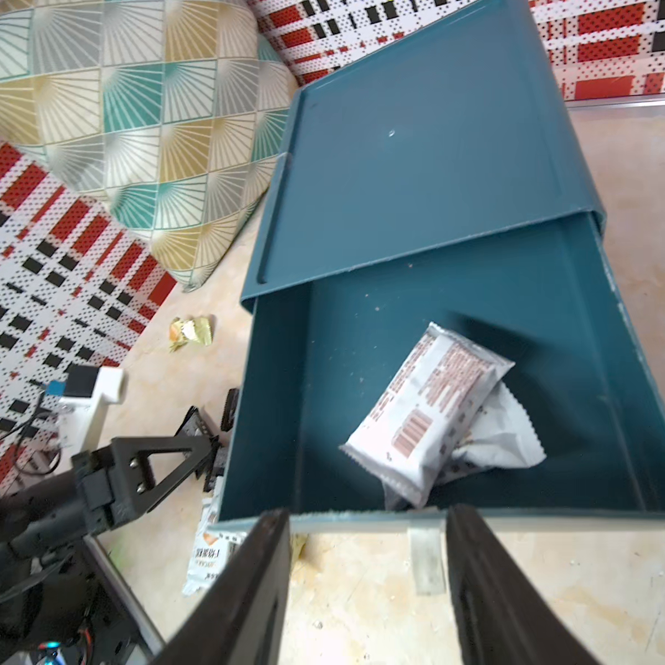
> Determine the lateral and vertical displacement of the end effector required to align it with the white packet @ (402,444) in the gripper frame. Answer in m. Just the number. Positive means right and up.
[0.018, -0.038]
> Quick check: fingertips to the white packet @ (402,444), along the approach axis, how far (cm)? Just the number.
7.4
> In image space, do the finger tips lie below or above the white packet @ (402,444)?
below
